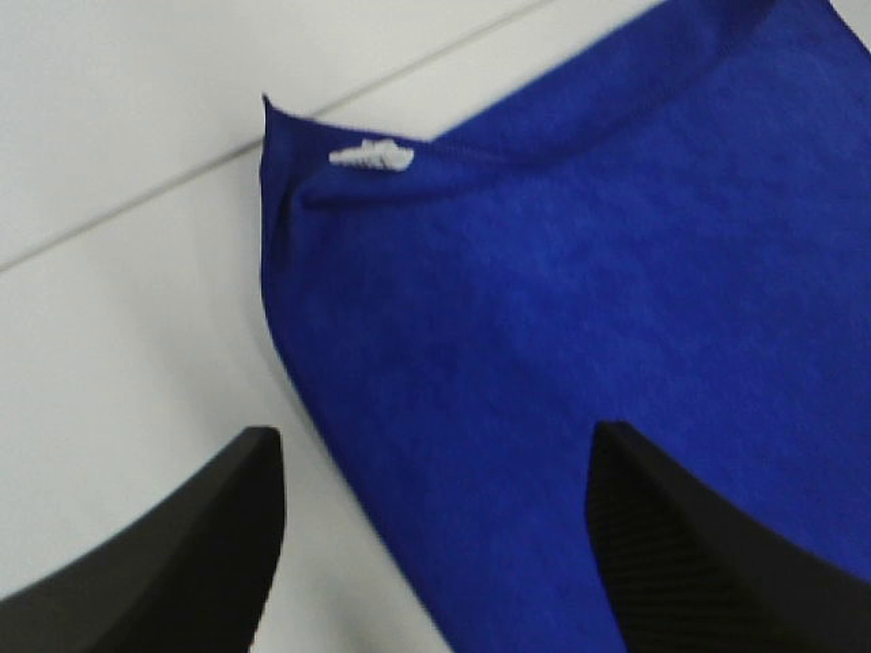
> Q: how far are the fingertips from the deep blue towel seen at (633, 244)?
9 inches
